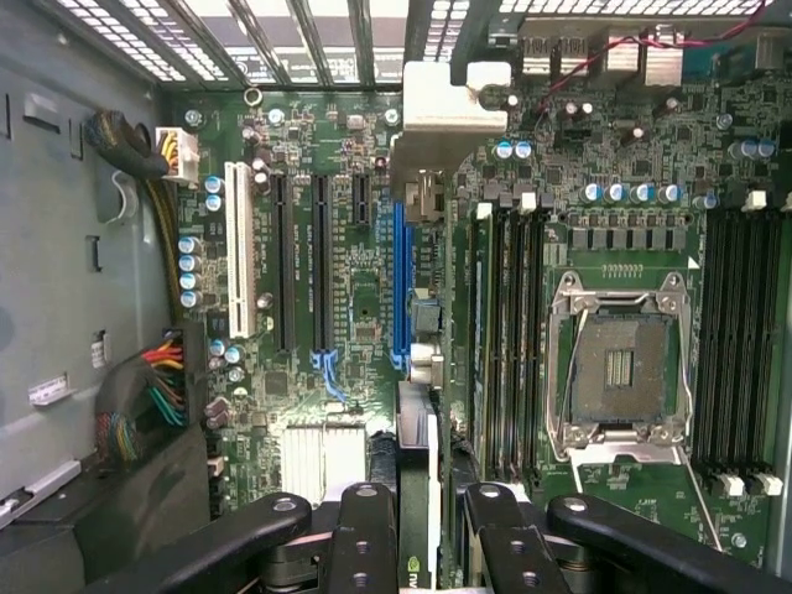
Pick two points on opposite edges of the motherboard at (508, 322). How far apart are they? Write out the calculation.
True size ~ 30.7 cm
Edge pixels: (204, 322), (782, 322)
Apparent size = 782 - 204 = 578 px
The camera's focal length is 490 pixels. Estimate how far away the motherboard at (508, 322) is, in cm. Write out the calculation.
Depth = focal length * true size / apparent size = 490 * 30.7 / 578 = 26.0 cm
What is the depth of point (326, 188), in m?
0.241
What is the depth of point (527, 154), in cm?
24.0
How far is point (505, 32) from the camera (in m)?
0.217
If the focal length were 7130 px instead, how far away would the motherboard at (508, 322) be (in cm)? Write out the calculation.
Depth = focal length * true size / apparent size = 7130 * 30.7 / 578 = 378.7 cm
